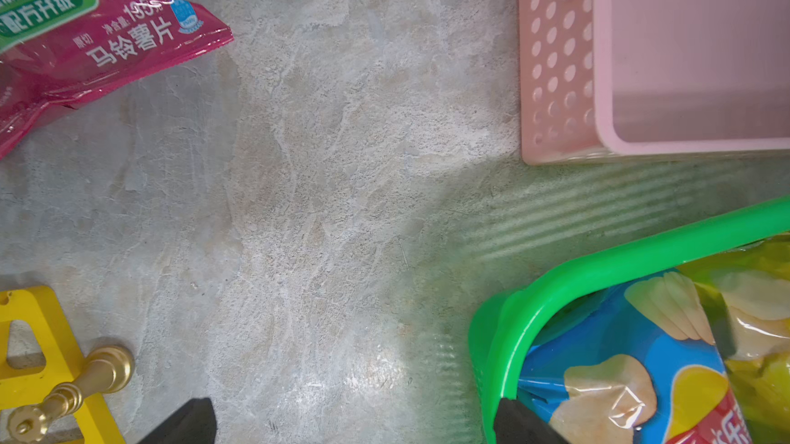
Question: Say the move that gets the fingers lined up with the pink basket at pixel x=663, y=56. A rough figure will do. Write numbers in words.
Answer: Two hundred forty-six millimetres right, ninety-seven millimetres up.

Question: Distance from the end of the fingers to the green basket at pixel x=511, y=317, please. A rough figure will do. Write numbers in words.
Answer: Ninety-one millimetres.

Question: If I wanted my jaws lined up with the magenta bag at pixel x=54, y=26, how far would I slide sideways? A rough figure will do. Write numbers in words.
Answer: One hundred forty-eight millimetres left.

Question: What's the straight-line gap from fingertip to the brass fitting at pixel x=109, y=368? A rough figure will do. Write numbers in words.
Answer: One hundred ninety-five millimetres.

